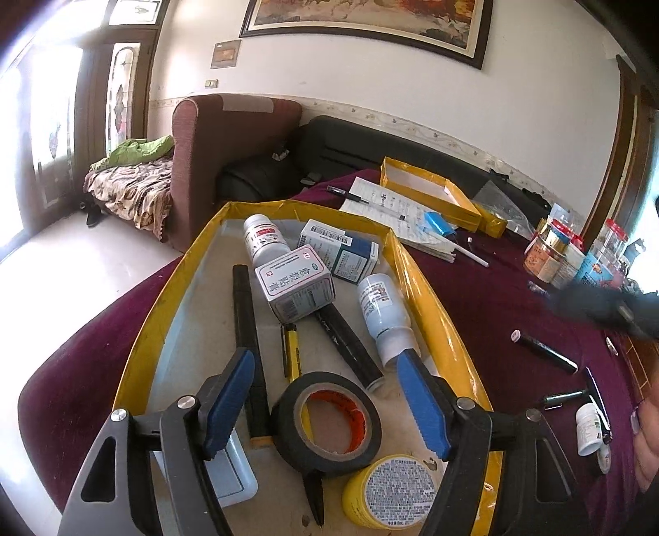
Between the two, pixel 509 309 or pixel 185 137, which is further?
pixel 185 137

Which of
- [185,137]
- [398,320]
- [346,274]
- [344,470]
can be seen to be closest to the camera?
[344,470]

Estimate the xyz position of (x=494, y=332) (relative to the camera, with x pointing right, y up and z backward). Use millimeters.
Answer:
(196, -56, -243)

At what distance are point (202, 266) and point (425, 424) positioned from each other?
18.8cm

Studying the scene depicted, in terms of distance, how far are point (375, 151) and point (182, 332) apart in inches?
61.36

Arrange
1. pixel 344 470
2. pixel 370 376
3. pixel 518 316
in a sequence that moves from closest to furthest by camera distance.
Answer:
pixel 344 470 < pixel 370 376 < pixel 518 316

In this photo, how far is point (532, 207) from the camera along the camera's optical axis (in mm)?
1167

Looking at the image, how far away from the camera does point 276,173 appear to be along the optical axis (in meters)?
1.257

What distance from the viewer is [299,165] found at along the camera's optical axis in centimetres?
150.3

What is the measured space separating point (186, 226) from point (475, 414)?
144.3cm

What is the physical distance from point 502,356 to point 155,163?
226.4 cm

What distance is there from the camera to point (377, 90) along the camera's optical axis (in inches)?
51.72

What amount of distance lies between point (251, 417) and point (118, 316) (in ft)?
0.437

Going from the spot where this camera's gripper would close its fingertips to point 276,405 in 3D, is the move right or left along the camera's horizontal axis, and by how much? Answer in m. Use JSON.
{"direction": "left", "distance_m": 0.025}

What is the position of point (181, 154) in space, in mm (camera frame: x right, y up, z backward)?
(-694, 626, -958)

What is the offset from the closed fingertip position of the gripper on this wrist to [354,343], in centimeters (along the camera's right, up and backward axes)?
(2.0, -0.7, -4.3)

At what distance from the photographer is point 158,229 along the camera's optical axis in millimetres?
1197

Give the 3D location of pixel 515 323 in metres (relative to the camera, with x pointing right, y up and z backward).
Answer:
(0.253, -0.051, -0.266)

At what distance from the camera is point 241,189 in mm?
1169

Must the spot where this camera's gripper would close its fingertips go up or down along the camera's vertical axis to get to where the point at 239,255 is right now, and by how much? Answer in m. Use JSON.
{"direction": "up", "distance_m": 0.062}

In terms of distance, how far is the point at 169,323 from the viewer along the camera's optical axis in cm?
13.4

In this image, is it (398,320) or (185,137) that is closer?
(398,320)

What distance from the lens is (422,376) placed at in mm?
89

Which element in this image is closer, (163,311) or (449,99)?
(163,311)

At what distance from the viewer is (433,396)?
77 millimetres

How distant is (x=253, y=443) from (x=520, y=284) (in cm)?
47.0

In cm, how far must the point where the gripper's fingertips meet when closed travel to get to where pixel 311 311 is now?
5.9
